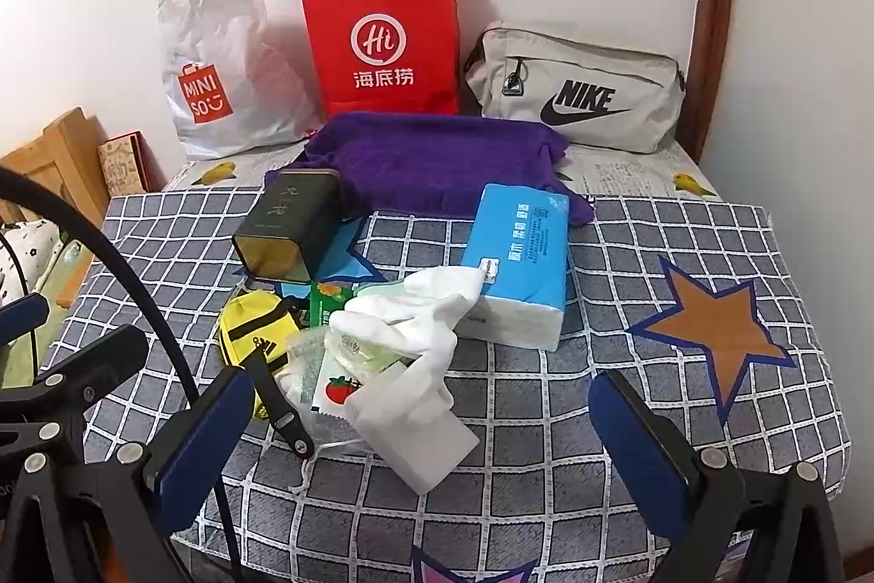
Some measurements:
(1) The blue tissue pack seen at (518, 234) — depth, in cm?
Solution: Approximately 33 cm.
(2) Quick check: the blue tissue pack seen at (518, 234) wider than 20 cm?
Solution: No.
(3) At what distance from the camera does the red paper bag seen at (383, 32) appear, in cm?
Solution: Approximately 52 cm.
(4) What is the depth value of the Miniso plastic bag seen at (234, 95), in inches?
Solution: Approximately 20 in.
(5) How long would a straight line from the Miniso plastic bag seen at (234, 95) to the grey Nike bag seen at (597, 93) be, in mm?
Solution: Approximately 550 mm.
